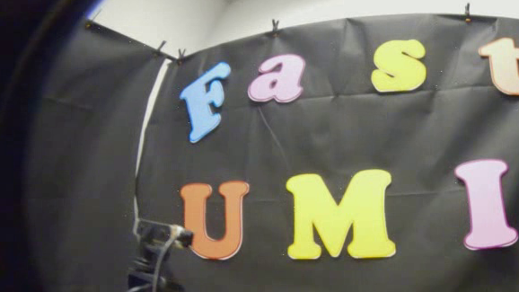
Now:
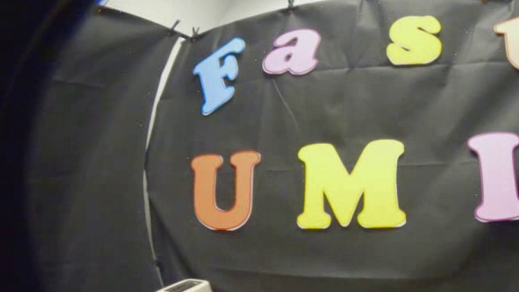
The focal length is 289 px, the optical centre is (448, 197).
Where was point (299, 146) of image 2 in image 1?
[287, 176]
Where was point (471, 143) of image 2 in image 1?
[458, 171]
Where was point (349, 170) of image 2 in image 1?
[337, 201]
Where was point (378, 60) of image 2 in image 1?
[363, 87]
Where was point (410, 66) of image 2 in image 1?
[395, 93]
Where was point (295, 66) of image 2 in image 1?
[281, 94]
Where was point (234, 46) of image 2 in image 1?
[220, 71]
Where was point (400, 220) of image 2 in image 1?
[389, 250]
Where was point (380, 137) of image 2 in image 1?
[367, 167]
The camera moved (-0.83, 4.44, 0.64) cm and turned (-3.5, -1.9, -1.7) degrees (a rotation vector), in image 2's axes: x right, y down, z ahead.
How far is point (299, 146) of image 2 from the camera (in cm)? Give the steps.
In image 1: (287, 176)
Lens distortion: too large to triangulate
Estimated depth ~ 84.9 cm
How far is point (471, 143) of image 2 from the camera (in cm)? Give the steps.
In image 1: (458, 171)
Lens distortion: too large to triangulate
Estimated depth ~ 89.6 cm
